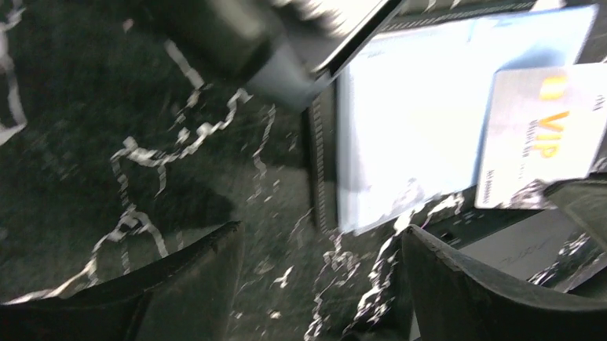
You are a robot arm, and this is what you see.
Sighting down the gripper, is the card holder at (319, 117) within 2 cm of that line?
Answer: no
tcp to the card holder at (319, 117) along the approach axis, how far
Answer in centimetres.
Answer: 3.5
